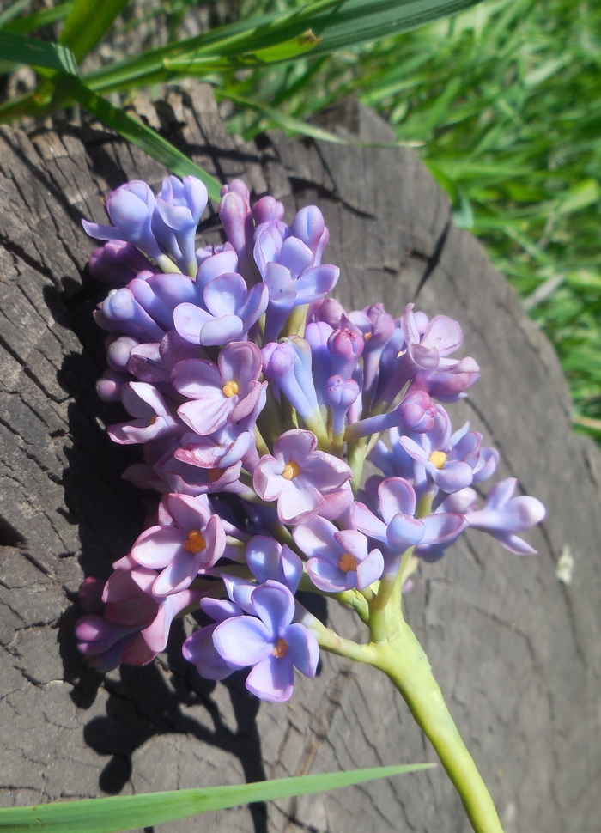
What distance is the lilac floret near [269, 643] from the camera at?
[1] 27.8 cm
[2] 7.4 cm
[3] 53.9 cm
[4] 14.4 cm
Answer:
[4]
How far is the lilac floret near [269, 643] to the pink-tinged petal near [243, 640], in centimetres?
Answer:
0.5 cm
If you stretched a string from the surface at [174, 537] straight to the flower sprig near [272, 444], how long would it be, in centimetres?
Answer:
2.7 cm
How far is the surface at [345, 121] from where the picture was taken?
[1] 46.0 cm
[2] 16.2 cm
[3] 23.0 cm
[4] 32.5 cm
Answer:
[3]
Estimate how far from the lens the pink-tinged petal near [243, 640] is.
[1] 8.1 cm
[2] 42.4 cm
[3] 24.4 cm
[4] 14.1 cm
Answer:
[4]
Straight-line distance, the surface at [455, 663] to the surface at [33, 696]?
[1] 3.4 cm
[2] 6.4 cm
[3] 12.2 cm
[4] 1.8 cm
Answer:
[3]
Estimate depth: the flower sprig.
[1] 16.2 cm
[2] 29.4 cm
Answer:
[1]
